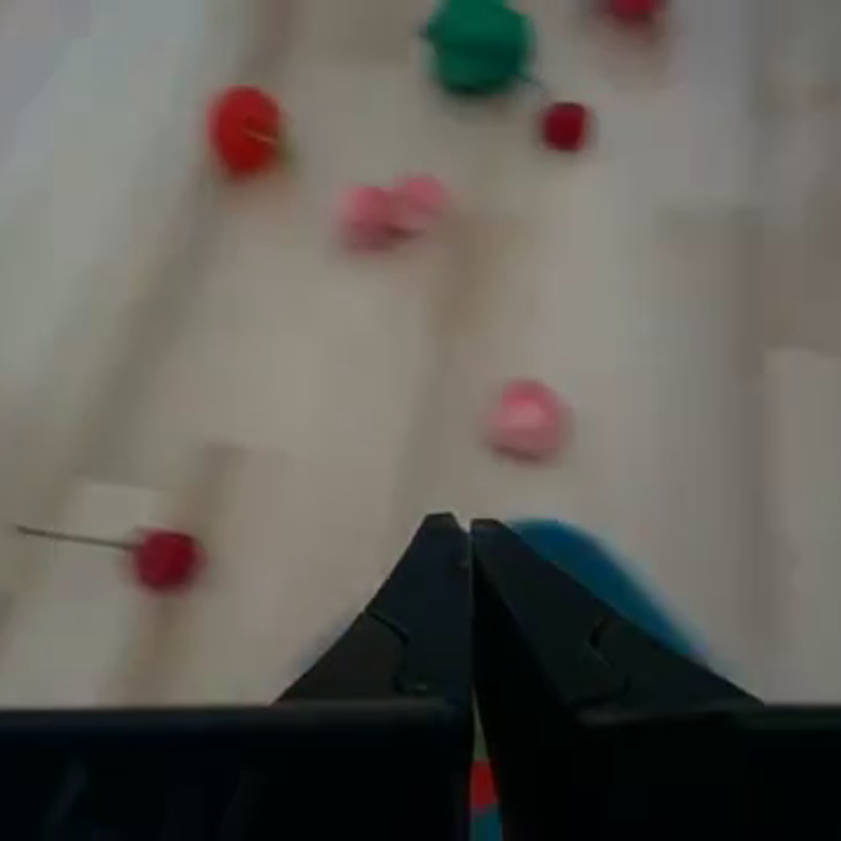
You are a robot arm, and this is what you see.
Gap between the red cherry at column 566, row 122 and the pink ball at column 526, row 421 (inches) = 5.7
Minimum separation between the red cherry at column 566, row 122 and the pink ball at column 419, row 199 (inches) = 2.6
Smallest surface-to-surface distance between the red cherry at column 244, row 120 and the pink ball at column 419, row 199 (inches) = 2.7
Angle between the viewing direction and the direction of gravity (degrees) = 29
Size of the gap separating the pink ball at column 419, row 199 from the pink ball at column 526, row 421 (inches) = 3.7
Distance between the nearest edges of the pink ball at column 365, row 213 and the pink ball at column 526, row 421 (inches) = 3.8
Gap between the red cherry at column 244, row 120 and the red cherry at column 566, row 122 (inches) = 5.1
